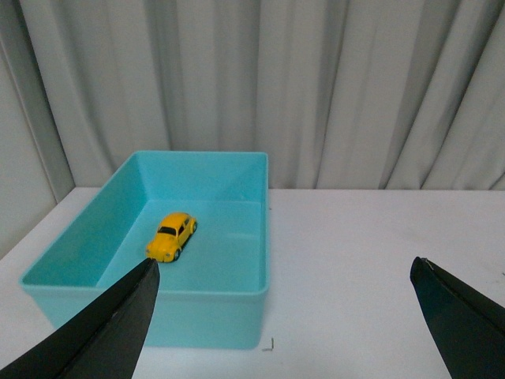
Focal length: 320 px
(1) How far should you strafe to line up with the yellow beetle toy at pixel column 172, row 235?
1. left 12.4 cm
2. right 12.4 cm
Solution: 1. left 12.4 cm
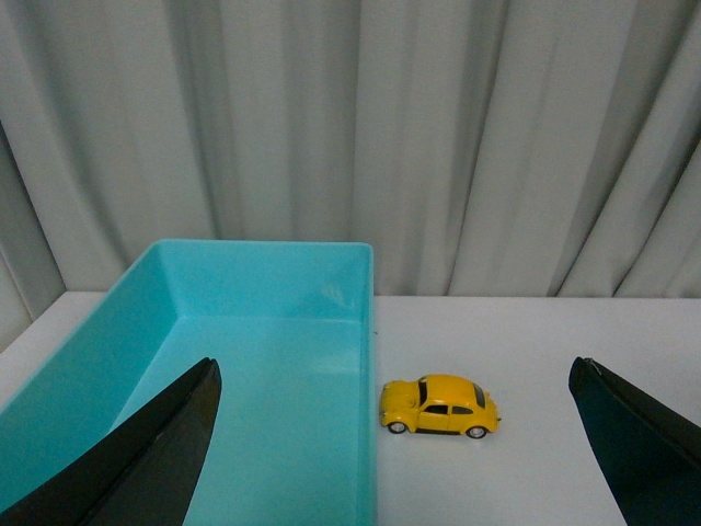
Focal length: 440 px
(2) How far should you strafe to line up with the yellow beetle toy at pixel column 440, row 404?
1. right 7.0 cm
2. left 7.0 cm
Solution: 1. right 7.0 cm
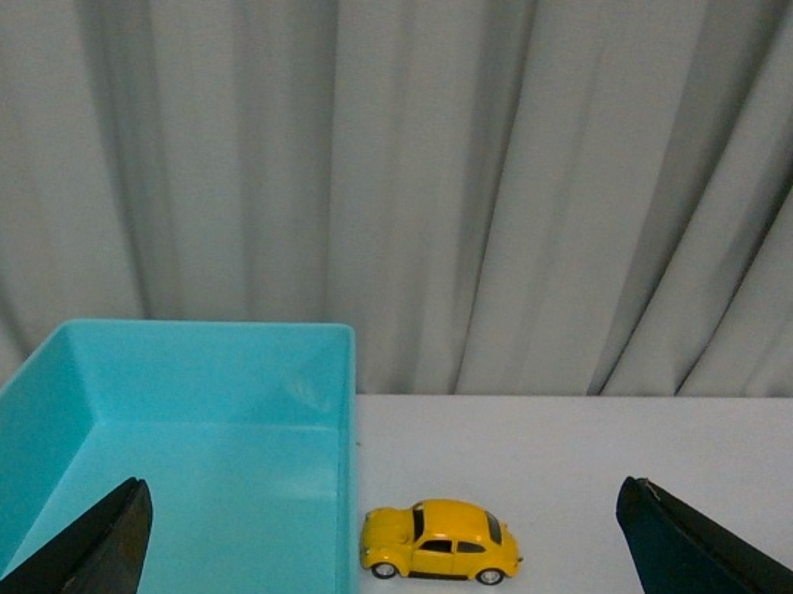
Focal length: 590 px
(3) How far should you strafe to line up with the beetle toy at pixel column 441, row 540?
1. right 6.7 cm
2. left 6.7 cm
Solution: 1. right 6.7 cm
